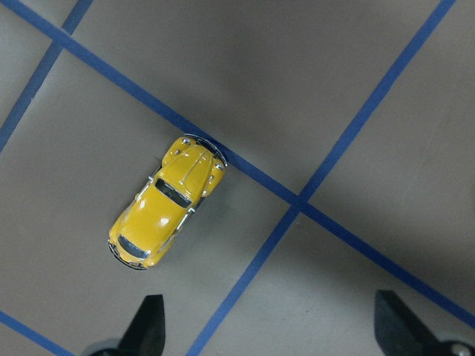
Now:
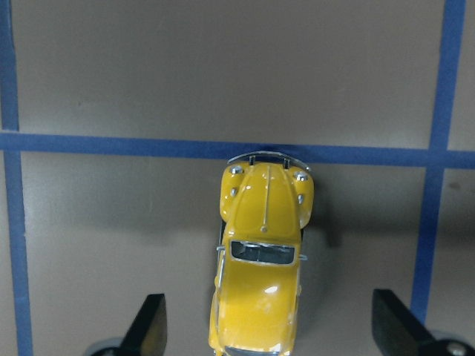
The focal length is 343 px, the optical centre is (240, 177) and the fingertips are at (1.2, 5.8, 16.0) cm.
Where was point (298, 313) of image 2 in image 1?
[173, 243]
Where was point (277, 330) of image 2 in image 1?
[153, 243]
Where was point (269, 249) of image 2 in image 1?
[177, 194]
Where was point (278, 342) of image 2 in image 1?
[150, 249]
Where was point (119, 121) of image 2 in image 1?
[135, 70]
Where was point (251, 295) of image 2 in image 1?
[153, 212]
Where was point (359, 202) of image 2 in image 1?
[244, 202]
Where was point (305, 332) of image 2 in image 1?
[171, 261]
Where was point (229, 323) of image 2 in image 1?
[129, 225]
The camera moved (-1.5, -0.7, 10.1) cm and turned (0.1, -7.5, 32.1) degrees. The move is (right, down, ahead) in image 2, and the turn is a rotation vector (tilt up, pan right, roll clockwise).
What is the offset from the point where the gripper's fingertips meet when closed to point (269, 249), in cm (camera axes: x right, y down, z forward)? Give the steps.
Same point in image 1: (177, 194)
Lens distortion: small
With the camera's turn undone = (177, 194) rotated by (-0.1, 7.5, -32.1) degrees = (239, 213)
Disparity in y = 213 - 249 = -36 px
Pixels from centre = 213 - 177 = 36 px
Depth = (focal length · move down - pixels from centre · move ahead) / disparity = (343 · (-0.7) - 36 · 10.1) / (-36) = (-240.1 - 363.6) / (-36) = -603.7 / (-36) = 16.8 cm
Right of the camera = (x - centre x) · depth / focal length = (269 - 240) · 16.8 / 343 = 1.4 cm
Down from the camera = (y - centre y) · depth / focal length = (249 - 177) · 16.8 / 343 = 3.5 cm
From the fingertips = (right, down, depth) - fingertips = (1.4, 3.5, 16.8) - (1.2, 5.8, 16.0) = (0.2, -2.3, 0.8) cm
Between the fingers? no
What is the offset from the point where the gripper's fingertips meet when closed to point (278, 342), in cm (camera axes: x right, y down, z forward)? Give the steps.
Same point in image 1: (150, 249)
Lens distortion: small
With the camera's turn undone = (150, 249) rotated by (-0.1, 7.5, -32.1) degrees = (245, 272)
Disparity in y = 272 - 342 = -70 px
Pixels from centre = 272 - 177 = 95 px
Depth = (focal length · move down - pixels from centre · move ahead) / disparity = (343 · (-0.7) - 95 · 10.1) / (-70) = (-240.1 - 959.5) / (-70) = -1199.6 / (-70) = 17.1 cm
Right of the camera = (x - centre x) · depth / focal length = (278 - 240) · 17.1 / 343 = 1.9 cm
Down from the camera = (y - centre y) · depth / focal length = (342 - 177) · 17.1 / 343 = 8.2 cm
From the fingertips = (right, down, depth) - fingertips = (1.9, 8.2, 17.1) - (1.2, 5.8, 16.0) = (0.7, 2.4, 1.1) cm
Between the fingers? no
